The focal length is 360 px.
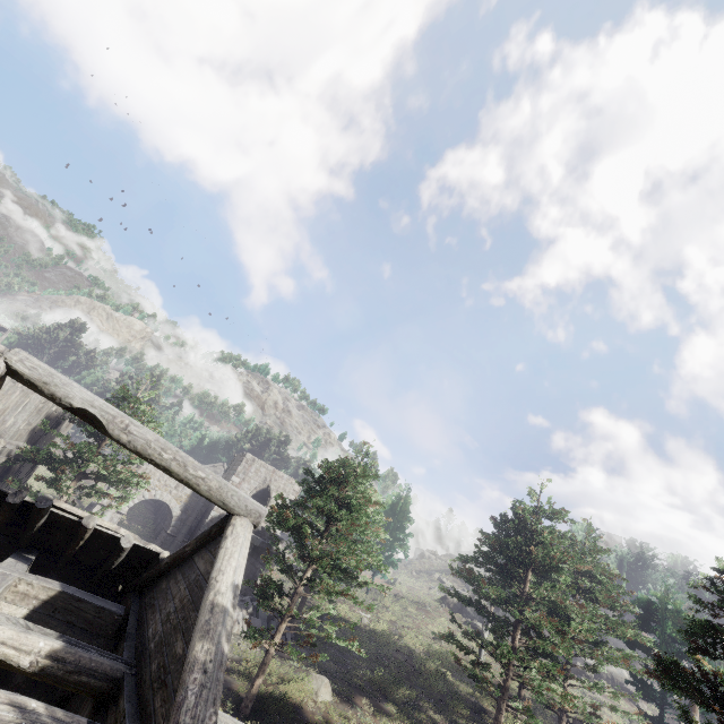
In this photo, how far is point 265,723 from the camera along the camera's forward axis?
11.7m

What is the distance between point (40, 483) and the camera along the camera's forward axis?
3212 centimetres

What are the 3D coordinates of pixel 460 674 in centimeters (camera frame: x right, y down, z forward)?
(675, 2135, 2470)

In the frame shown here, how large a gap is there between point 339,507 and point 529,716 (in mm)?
11567

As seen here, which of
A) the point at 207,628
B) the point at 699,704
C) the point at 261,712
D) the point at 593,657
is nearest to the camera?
the point at 207,628

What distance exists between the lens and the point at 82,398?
6098 millimetres

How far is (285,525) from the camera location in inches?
532

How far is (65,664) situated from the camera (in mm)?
5074

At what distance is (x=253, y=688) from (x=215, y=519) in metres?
18.5

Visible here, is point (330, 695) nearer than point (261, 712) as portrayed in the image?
No

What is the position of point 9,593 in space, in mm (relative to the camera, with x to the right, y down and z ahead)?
(-6228, 4089, 6398)

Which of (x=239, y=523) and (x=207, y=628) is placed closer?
(x=207, y=628)

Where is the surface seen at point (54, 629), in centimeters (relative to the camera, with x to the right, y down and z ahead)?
(-557, 485, 657)

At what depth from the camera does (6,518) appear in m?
7.41

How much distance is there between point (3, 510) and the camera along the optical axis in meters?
7.16

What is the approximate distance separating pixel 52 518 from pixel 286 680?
40.6 ft

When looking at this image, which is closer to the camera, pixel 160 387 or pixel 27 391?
pixel 27 391

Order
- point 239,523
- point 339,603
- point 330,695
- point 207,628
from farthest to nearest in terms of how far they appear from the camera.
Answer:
1. point 339,603
2. point 330,695
3. point 239,523
4. point 207,628

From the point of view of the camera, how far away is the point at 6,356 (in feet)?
19.0

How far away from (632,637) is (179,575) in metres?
21.2

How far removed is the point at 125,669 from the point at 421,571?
82262mm

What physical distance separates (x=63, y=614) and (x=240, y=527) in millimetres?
3784

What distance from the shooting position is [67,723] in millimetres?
3797
